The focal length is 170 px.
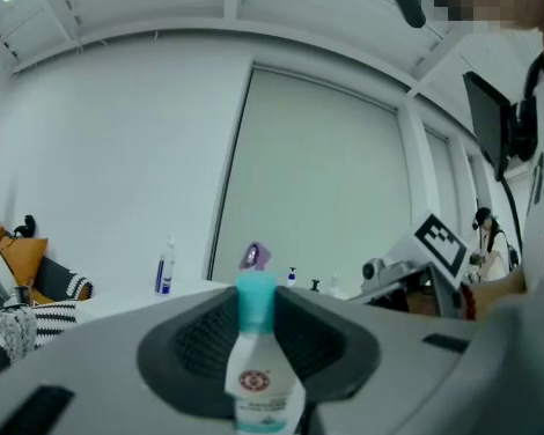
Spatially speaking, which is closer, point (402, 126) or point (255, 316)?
point (255, 316)

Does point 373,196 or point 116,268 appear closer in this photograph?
point 116,268

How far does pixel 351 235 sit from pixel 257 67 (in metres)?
1.547

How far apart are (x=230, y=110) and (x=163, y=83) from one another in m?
0.565

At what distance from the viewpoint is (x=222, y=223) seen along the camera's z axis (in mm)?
1008

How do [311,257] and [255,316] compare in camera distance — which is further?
[311,257]

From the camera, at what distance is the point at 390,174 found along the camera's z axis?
1309 millimetres

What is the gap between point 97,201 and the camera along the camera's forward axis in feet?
2.334

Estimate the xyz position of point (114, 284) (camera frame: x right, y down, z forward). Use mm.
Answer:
(-810, 368, 685)

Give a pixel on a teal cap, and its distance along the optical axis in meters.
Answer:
(256, 303), 0.106 meters

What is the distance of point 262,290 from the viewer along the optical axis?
10.7 centimetres

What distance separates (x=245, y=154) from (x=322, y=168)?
53.8 cm

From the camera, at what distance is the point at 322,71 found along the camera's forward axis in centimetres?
120.4

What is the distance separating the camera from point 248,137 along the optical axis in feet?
3.634

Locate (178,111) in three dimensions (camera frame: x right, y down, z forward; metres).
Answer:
(-0.567, -0.649, 0.873)

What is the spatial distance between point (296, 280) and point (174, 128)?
117.4cm

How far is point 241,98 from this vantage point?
1.023 metres

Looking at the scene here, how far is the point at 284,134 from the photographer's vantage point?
1.160 metres
